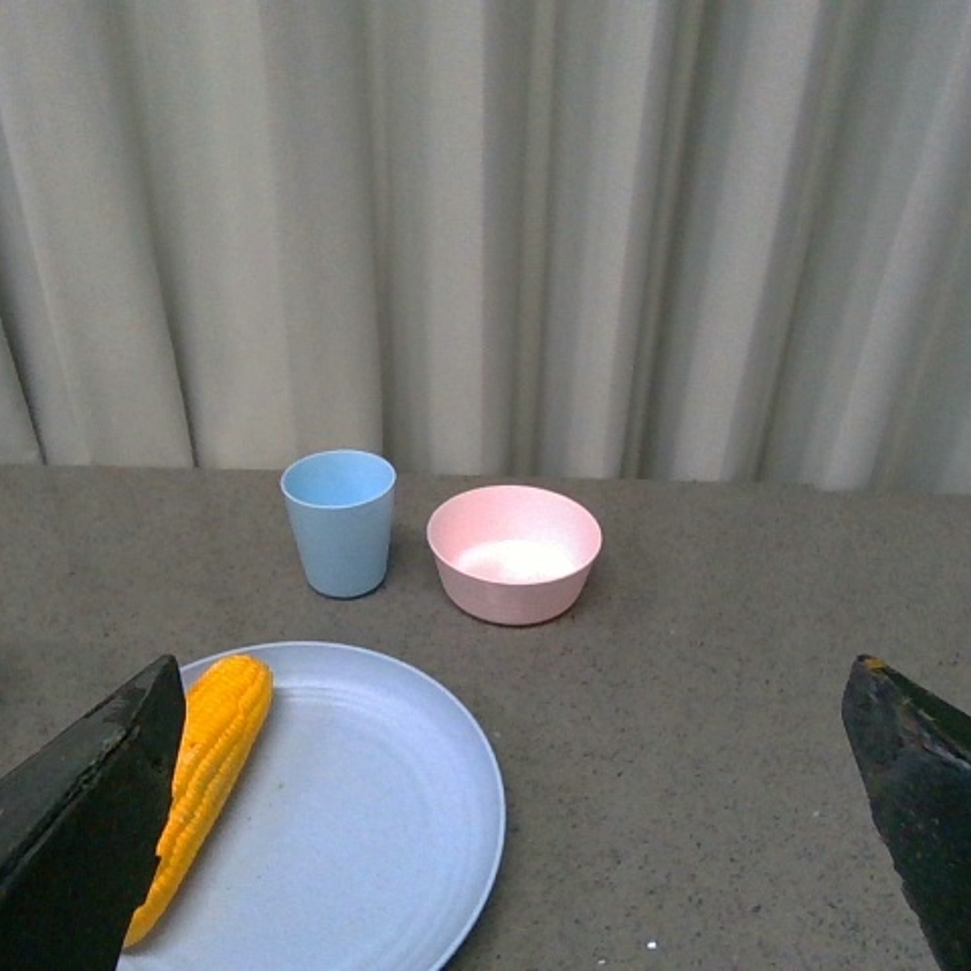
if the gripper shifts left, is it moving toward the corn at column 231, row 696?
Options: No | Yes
Yes
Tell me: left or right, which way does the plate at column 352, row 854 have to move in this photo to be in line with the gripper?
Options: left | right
right
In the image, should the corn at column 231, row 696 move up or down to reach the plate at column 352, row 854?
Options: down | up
down
